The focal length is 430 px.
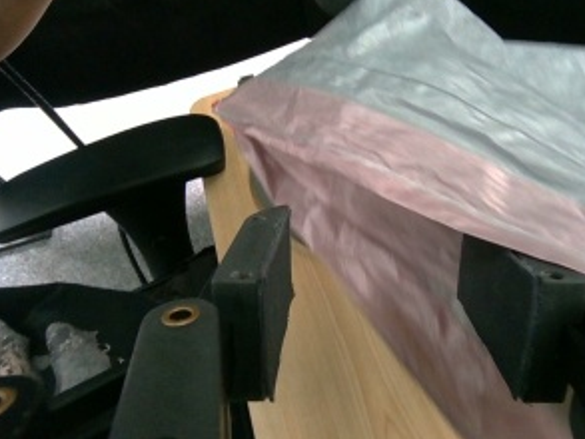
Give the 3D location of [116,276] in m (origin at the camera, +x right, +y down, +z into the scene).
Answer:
(-0.478, 0.156, 1.247)

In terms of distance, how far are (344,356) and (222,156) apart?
10.07 inches

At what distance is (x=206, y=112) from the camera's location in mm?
563

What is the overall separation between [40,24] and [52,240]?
60.1cm

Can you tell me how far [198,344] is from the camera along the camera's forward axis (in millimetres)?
64

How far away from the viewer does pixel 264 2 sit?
1.200 m

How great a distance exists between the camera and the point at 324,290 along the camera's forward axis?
0.395m

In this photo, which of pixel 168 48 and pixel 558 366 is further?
pixel 168 48

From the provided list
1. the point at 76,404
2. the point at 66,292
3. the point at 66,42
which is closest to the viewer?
the point at 76,404

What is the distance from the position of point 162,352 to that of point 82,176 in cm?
48.5

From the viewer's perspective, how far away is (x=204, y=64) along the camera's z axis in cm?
129.9

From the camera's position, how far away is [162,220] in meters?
0.557

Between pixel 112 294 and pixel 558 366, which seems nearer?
pixel 558 366

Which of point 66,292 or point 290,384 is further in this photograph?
point 66,292

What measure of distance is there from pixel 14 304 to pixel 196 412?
17.33 inches

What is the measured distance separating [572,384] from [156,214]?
1.706 feet

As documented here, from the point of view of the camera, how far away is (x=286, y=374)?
1.184 ft

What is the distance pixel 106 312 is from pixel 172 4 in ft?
3.202

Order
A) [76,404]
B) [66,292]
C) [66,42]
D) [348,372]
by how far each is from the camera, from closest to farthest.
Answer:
[76,404]
[348,372]
[66,292]
[66,42]

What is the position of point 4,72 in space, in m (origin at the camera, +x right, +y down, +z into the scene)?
(-0.757, -0.390, 1.225)

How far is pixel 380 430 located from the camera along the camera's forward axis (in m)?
0.322

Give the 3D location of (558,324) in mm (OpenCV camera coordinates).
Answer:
(46, 18, 70)

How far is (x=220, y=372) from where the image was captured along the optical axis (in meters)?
0.060
